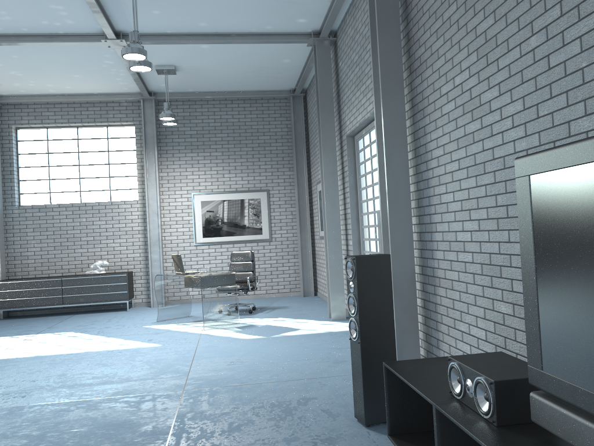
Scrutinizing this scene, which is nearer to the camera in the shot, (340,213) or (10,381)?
(10,381)

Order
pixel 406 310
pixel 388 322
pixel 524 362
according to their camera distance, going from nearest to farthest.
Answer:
pixel 524 362 < pixel 388 322 < pixel 406 310

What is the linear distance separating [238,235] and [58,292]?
3.35 metres

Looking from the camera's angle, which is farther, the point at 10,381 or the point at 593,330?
the point at 10,381

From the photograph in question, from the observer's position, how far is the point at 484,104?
3.21 m

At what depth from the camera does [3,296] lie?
892 cm

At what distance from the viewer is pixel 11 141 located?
9506 millimetres

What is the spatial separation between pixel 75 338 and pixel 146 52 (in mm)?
3830

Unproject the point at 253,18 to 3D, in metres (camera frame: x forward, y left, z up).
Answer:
(6.62, 0.56, 2.63)

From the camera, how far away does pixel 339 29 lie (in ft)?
22.9

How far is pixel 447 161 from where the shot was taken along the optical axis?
3788mm

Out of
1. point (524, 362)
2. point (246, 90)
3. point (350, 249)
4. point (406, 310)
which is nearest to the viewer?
point (524, 362)

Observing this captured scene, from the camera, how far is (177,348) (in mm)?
5790

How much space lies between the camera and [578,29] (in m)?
2.33

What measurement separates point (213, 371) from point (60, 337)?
333 centimetres

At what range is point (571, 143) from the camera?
1.42 metres

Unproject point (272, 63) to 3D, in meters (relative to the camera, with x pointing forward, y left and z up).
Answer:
(8.35, 0.40, 2.60)

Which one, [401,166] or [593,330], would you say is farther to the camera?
[401,166]

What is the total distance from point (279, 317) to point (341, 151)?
2.57m

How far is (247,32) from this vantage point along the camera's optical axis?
706cm

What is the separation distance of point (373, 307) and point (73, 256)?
791 centimetres

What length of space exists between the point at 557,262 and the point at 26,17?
672cm

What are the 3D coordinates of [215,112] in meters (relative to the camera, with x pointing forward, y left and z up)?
(10.00, 1.58, 2.14)
